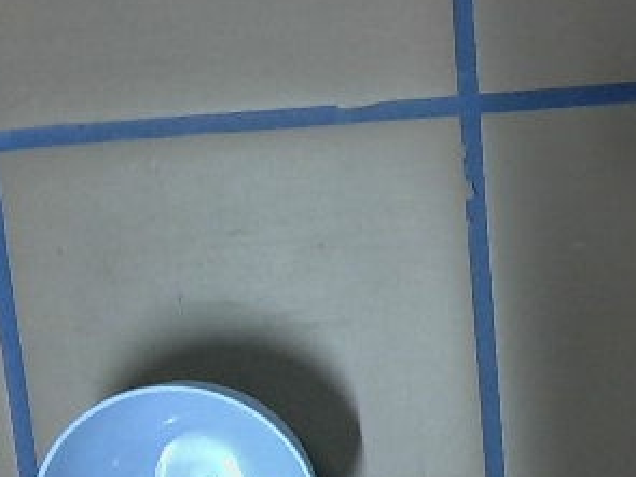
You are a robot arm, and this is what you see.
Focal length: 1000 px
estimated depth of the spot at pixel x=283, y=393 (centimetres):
49.6
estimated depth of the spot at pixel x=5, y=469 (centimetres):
52.5
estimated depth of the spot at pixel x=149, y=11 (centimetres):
46.3
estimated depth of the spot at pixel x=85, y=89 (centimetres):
47.5
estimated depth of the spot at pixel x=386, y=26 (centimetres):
44.9
